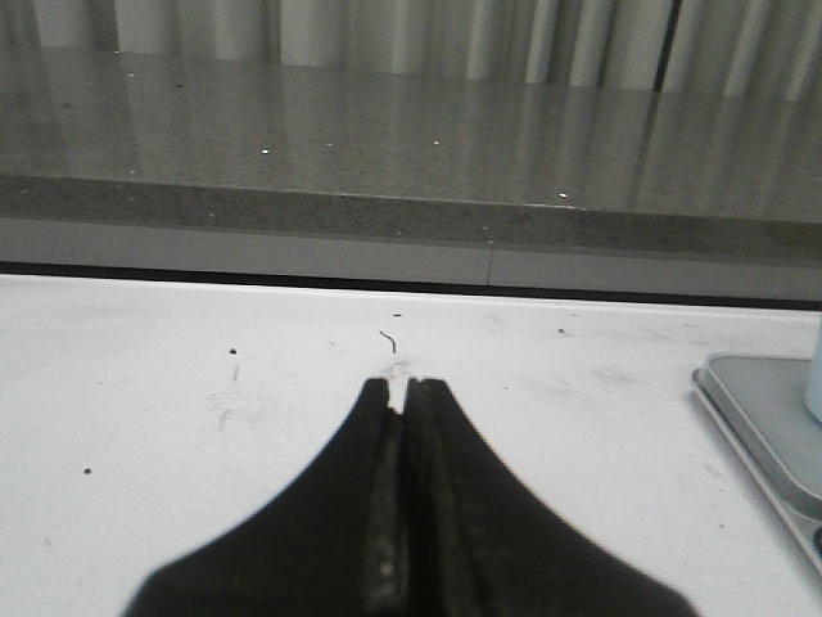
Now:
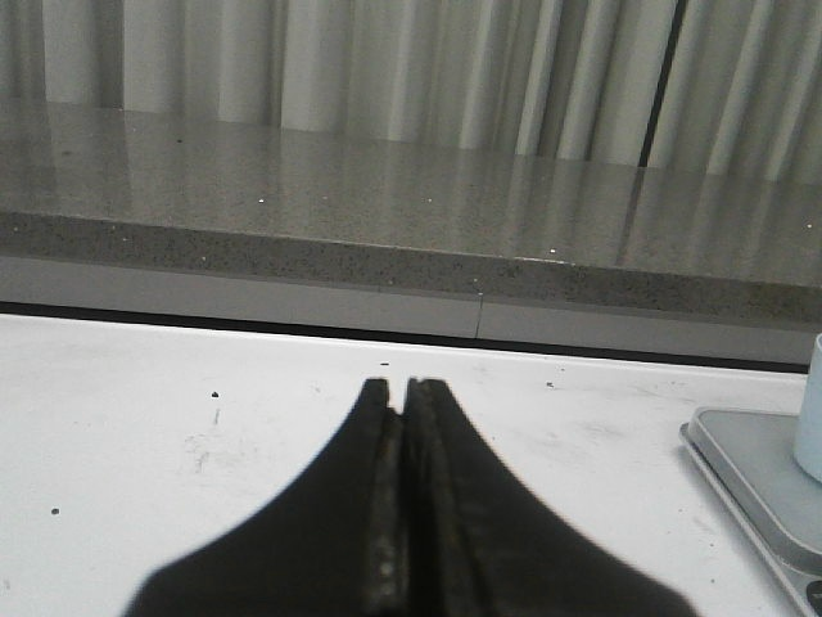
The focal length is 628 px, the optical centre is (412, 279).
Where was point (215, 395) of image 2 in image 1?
[233, 351]
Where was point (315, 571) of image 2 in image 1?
on the gripper
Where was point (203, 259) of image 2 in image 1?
[211, 215]
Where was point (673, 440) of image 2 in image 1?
[684, 385]
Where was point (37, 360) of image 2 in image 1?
[56, 323]
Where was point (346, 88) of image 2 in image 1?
[347, 18]
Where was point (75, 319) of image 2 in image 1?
[89, 279]
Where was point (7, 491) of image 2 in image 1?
[38, 458]
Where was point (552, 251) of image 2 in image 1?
[563, 195]
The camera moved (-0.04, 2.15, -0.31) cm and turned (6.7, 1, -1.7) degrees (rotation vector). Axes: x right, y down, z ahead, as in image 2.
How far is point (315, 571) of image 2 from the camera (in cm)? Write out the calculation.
Same point in image 1: it moves with the camera, so can't triangulate
Depth by eye ≈ 6.0 cm
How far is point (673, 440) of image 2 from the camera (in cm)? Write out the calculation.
Same point in image 1: (684, 385)
Lens distortion: small
Corrected for the turn = (684, 385) rotated by (-6.7, -1, 1.7) degrees = (674, 469)
Shift in y = 469 - 440 = 29 px
Pixels from centre = 469 - 279 = 190 px
Depth = (focal length × move down - pixels from centre × move ahead) / shift = (628 × 2.15 - 190 × (-0.31)) / 29 = (1350.2 - (-58.9)) / 29 = 1409.1 / 29 = 48.6 cm
